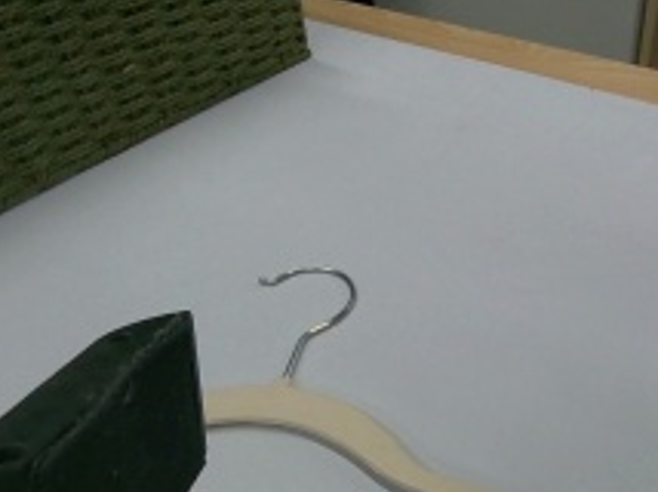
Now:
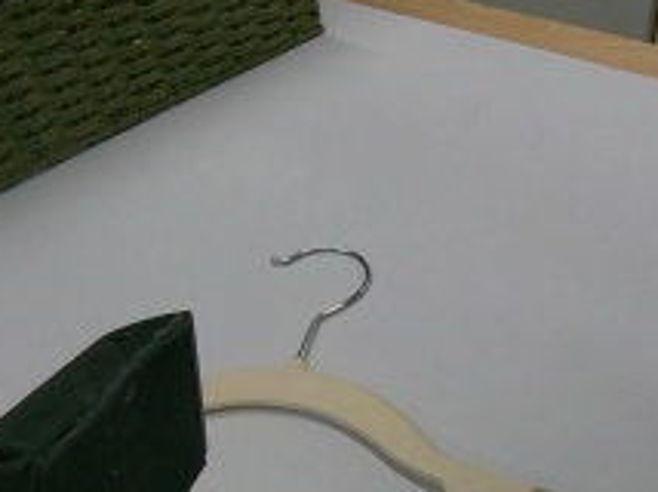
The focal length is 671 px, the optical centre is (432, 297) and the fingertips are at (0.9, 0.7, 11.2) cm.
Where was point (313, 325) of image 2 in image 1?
[300, 344]
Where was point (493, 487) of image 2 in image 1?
out of view
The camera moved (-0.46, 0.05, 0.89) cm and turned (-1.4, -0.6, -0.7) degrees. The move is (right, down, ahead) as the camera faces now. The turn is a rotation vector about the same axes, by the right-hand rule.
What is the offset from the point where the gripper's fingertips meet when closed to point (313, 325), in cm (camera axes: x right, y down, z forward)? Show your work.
Match in image 1: (300, 344)
Lens distortion: small
With the camera's turn undone = (300, 344) rotated by (1.4, 0.6, 0.7) degrees = (307, 326)
Parallax in x = 307 - 313 = -6 px, too small to triangulate
Depth by eye ≈ 29.5 cm
Right of the camera = (x - centre x) * depth / focal length = (313 - 432) * 29.5 / 671 = -5.2 cm
Down from the camera = (y - centre y) * depth / focal length = (325 - 297) * 29.5 / 671 = 1.2 cm
Offset = (right, down, depth) - fingertips = (-5.2, 1.2, 29.5) - (0.9, 0.7, 11.2) = (-6.1, 0.5, 18.3) cm
Between the fingers? no
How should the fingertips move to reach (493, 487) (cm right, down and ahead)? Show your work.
Match in image 1: out of view, so can't triangulate
Depth by eye ≈ 23.1 cm
Right of the camera = (x - centre x) * depth / focal length = (493 - 432) * 23.1 / 671 = 2.1 cm
Down from the camera = (y - centre y) * depth / focal length = (487 - 297) * 23.1 / 671 = 6.5 cm
Offset = (right, down, depth) - fingertips = (2.1, 6.5, 23.1) - (0.9, 0.7, 11.2) = (1.2, 5.8, 11.9) cm
Between the fingers? no
